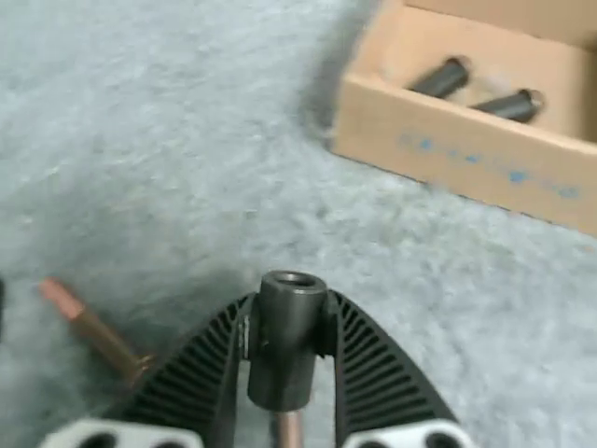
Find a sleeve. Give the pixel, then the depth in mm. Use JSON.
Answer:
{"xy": [284, 350], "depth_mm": 118}

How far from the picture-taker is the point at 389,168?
0.218 m

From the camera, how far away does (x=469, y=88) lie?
0.834ft

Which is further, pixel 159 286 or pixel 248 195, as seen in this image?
pixel 248 195

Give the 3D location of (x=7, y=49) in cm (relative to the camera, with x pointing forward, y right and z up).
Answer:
(26.6, -19.3, 11.2)

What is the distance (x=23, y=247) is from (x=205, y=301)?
0.090 metres

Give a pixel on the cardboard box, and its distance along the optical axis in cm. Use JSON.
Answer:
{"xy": [392, 131], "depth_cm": 19.6}

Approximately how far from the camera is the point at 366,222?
0.205 meters

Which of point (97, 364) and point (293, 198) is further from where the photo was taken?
point (293, 198)

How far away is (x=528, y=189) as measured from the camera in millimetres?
192

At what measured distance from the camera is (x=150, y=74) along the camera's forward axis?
25.6 cm

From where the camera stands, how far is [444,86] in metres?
0.234

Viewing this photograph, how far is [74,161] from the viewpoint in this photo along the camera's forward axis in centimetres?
22.0

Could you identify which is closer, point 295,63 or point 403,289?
point 403,289

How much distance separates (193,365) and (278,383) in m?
0.034

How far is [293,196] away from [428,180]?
0.069 m

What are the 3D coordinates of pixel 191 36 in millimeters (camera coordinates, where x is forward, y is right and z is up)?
(276, -77, 122)

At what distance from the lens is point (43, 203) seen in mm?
207

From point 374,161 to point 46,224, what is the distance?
0.535 ft
